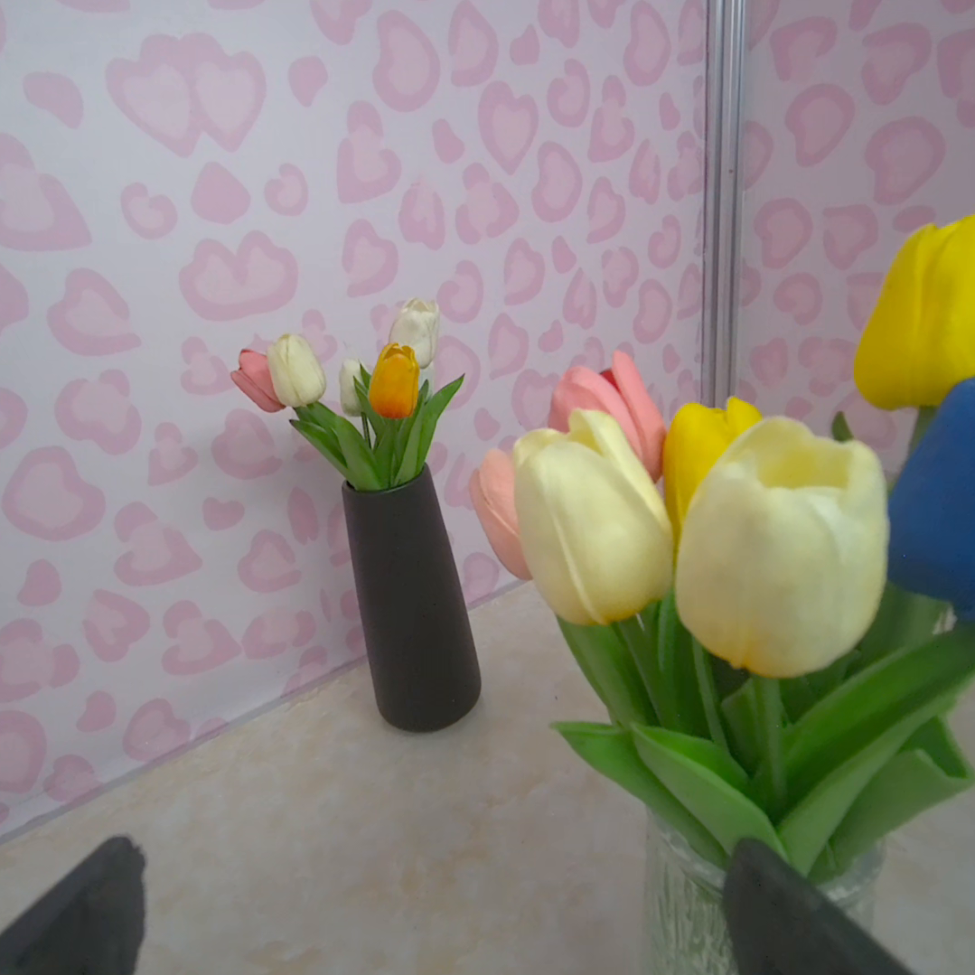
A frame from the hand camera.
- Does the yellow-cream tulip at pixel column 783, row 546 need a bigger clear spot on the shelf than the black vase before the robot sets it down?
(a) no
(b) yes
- a
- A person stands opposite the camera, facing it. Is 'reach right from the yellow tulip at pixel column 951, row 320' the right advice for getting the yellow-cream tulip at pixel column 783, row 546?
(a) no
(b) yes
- b
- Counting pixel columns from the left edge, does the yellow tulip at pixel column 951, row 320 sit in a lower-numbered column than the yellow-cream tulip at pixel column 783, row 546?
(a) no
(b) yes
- a
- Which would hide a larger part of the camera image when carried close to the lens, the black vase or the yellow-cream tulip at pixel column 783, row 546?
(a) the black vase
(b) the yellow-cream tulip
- a
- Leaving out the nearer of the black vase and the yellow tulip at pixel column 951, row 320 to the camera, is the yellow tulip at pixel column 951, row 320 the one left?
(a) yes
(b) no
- b
